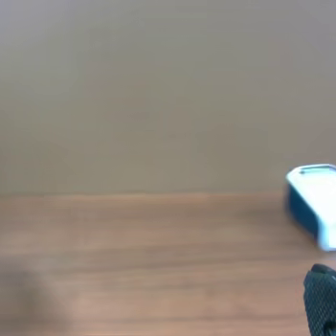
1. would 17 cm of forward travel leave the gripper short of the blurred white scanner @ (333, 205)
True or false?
True
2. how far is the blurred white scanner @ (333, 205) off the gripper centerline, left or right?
27.1 cm right, more or less.
